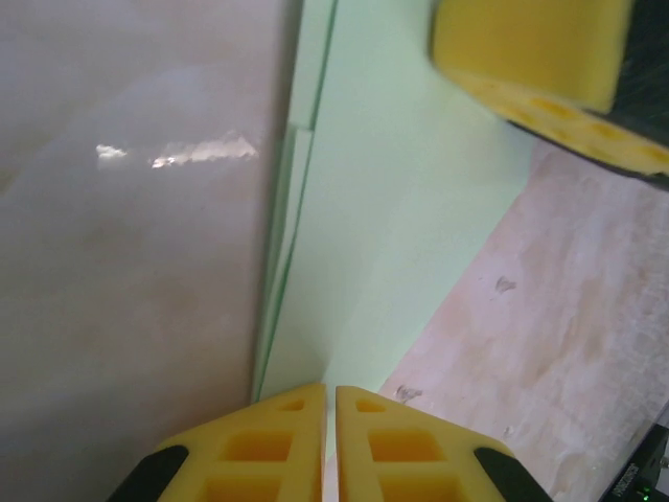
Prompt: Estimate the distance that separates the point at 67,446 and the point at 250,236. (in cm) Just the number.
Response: 4.5

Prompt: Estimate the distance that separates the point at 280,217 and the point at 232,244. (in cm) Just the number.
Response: 1.1

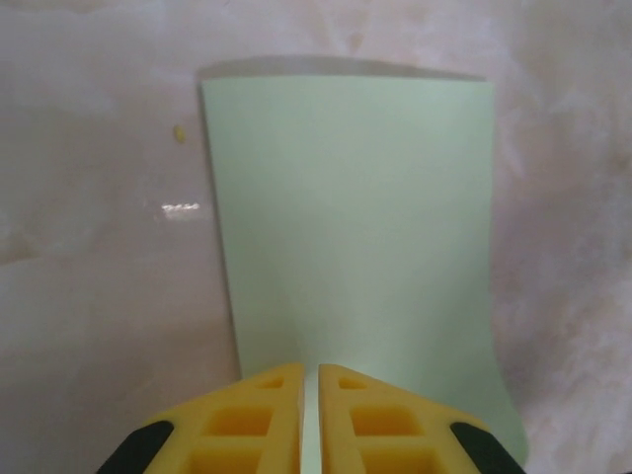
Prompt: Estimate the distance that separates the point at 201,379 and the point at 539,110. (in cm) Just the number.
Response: 14.7

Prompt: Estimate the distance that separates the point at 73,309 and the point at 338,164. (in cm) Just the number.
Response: 6.9

